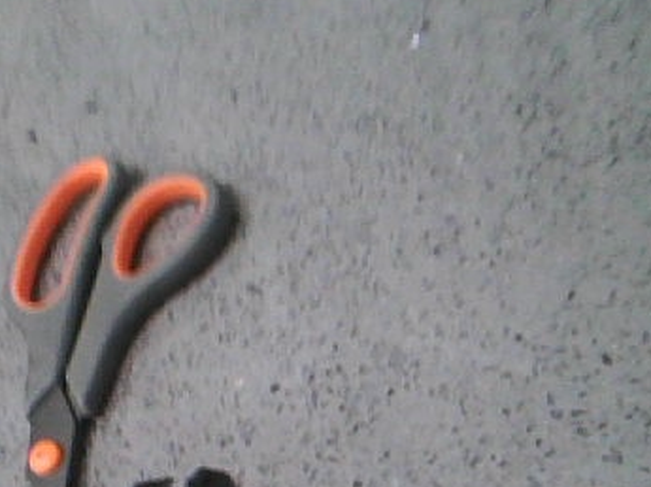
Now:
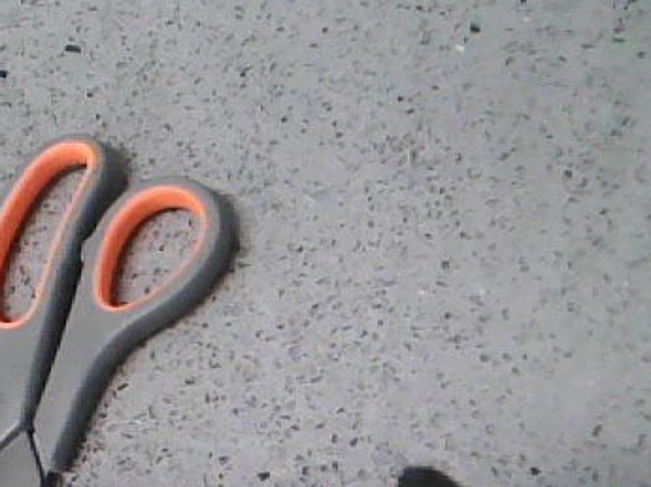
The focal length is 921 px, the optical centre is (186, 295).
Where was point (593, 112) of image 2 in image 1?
[535, 62]
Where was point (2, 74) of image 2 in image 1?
[33, 138]
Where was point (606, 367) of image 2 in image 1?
[572, 245]
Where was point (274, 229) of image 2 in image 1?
[269, 201]
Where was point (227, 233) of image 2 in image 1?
[227, 208]
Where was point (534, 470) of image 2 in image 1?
[519, 337]
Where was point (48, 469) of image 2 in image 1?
[80, 413]
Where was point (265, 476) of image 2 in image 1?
[275, 388]
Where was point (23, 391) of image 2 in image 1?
[55, 352]
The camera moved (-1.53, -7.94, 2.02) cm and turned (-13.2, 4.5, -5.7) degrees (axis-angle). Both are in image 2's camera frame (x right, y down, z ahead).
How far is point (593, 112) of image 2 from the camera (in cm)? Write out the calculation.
In image 1: (535, 62)
Lens distortion: small
Corrected for the turn = (535, 62) rotated by (13.2, -4.5, 5.7) degrees = (513, -135)
Shift in y = -135 − 112 = -247 px
Pixels from centre = -135 − 295 = -430 px
Depth = (focal length × move down − pixels from centre × move ahead) ÷ shift = (921 × (-7.94) − (-430) × 2.02) ÷ (-247) = (-7312.74 − (-868.6)) ÷ (-247) = -6444.14 ÷ (-247) = 26.1 cm
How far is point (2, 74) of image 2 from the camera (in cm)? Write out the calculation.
In image 1: (33, 138)
Lens distortion: small
Corrected for the turn = (33, 138) rotated by (13.2, -4.5, 5.7) degrees = (-28, -118)
Shift in y = -118 − 74 = -192 px
Pixels from centre = -118 − 295 = -413 px
Depth = (focal length × move down − pixels from centre × move ahead) ÷ shift = (921 × (-7.94) − (-413) × 2.02) ÷ (-192) = (-7312.74 − (-834.26)) ÷ (-192) = -6478.48 ÷ (-192) = 33.7 cm
